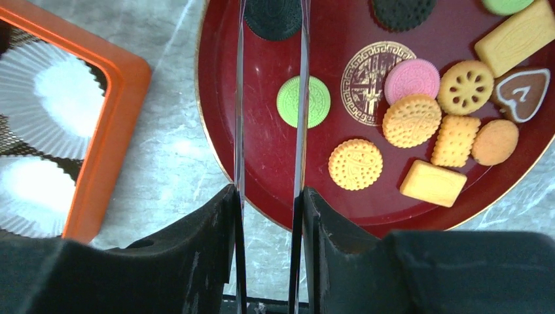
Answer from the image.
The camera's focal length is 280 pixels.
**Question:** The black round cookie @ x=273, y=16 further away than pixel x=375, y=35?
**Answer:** No

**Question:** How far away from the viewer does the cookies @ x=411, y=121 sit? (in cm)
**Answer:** 23.5 centimeters

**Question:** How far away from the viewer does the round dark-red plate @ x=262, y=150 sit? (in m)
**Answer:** 0.260 meters

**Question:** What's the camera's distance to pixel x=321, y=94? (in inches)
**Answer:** 9.2 inches

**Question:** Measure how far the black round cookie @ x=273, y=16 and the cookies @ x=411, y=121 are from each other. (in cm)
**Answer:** 13.9 centimeters

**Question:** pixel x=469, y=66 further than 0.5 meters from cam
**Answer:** No

